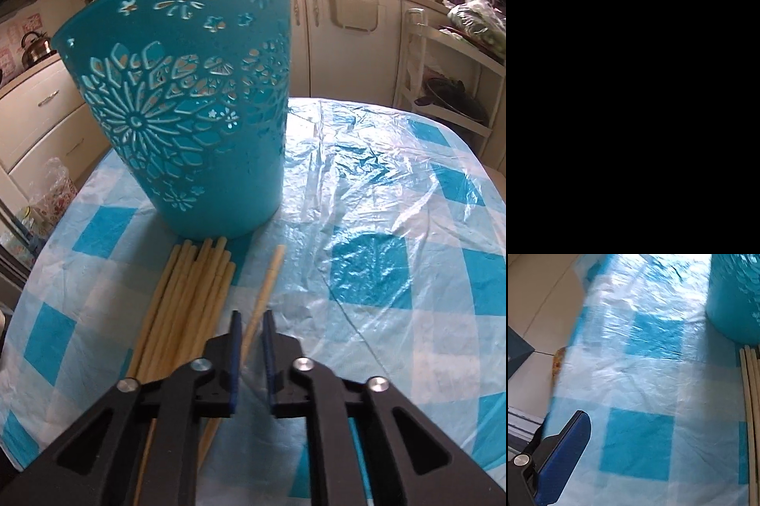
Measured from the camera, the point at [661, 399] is 0.196 m away.
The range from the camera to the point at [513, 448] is 0.621 m.
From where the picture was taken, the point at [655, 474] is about 0.168 m away.
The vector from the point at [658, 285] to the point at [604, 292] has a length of 0.067 m.
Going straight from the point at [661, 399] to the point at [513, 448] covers 0.628 m.
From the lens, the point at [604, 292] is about 0.258 m away.
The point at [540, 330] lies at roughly 0.831 m from the camera.
